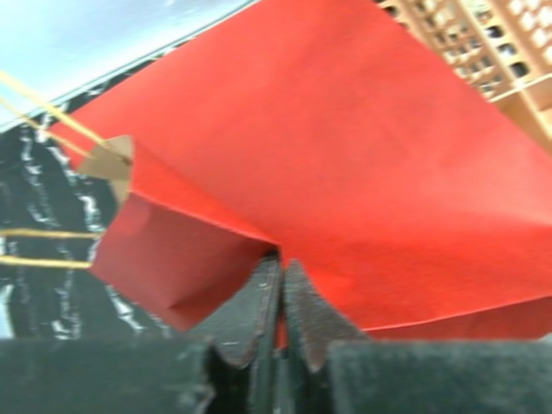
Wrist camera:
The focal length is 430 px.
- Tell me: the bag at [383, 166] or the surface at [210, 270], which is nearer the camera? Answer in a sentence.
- The surface at [210, 270] is in front.
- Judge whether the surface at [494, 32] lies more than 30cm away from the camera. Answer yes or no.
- Yes.
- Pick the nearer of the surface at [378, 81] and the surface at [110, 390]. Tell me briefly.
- The surface at [110, 390], it seems.
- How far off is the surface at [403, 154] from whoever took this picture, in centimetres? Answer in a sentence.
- The depth is 24.1cm.
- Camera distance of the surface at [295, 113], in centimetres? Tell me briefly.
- 26.8cm or so.
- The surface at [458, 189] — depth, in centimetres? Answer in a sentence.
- I'd say 22.4cm.
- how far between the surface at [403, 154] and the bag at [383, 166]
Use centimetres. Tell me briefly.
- ~1.4cm
